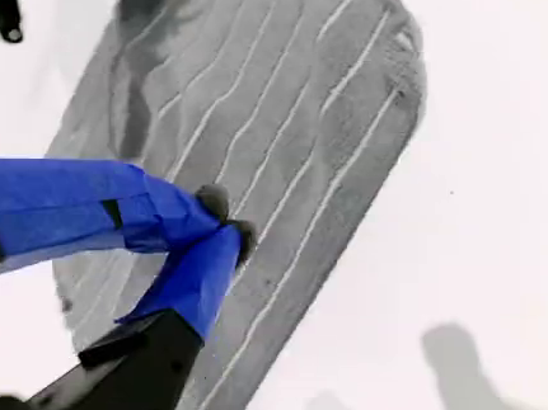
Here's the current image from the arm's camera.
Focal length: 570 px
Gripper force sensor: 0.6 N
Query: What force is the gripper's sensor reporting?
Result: The gripper's force sensor reports 0.6 N.
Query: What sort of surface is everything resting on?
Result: A plain white surface
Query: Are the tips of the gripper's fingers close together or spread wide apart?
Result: The fingertips are close together.
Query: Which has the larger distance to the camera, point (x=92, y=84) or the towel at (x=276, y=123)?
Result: point (x=92, y=84)
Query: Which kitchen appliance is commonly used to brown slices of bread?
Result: A toaster
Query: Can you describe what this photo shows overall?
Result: A gripper with blue-wrapped fingers and dark tips is over a grey cloth with pale wavy stripes. The cloth lies on a plain white surface, and a soft shadow falls at the lower right.
